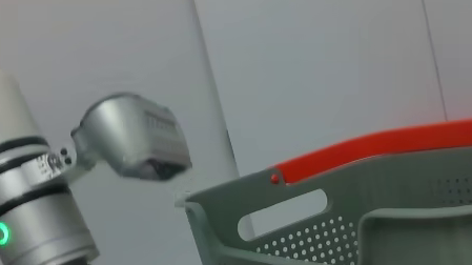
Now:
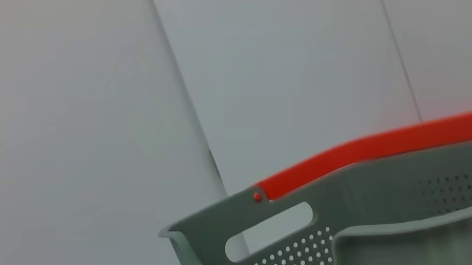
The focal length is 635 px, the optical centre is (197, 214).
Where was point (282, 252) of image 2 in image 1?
[293, 236]
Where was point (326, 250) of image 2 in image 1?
[336, 239]
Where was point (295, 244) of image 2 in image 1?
[307, 230]
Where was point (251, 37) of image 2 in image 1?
[283, 20]
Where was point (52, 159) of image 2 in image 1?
[70, 122]
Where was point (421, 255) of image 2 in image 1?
[448, 242]
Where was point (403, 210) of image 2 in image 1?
[417, 207]
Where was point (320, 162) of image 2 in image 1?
[340, 151]
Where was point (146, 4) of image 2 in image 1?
out of view
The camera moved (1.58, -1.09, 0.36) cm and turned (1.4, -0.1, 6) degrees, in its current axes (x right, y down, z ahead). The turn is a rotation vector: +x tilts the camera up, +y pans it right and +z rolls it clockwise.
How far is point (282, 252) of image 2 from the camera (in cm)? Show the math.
In image 1: (293, 236)
Lens distortion: small
Without the rotation = (293, 236) rotated by (-1.4, 0.1, -6) degrees = (297, 241)
Parallax in x = 297 - 282 = 15 px
Pixels from centre = 297 - 197 = 100 px
Depth = (focal length · move right - pixels from centre · move ahead) / parallax = (635 · 1.58 - 100 · 0.36) / 15 = (1003.3 - 36) / 15 = 967.3 / 15 = 64.5 cm
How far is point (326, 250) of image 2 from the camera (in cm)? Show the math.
In image 1: (336, 239)
Lens distortion: small
Without the rotation = (336, 239) rotated by (-1.4, 0.1, -6) degrees = (340, 240)
Parallax in x = 340 - 326 = 14 px
Pixels from centre = 340 - 197 = 143 px
Depth = (focal length · move right - pixels from centre · move ahead) / parallax = (635 · 1.58 - 143 · 0.36) / 14 = (1003.3 - 51.48) / 14 = 951.82 / 14 = 68.0 cm
